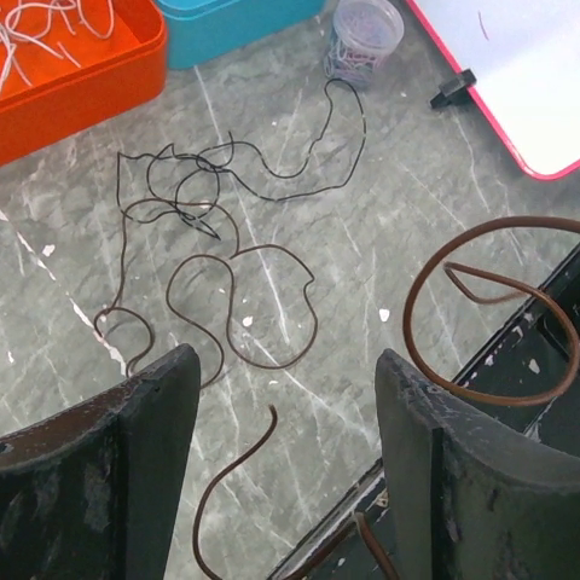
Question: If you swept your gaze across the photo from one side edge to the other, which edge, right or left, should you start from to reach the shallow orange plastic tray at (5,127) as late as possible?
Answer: right

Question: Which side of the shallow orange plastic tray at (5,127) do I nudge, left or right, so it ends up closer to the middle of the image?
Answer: left

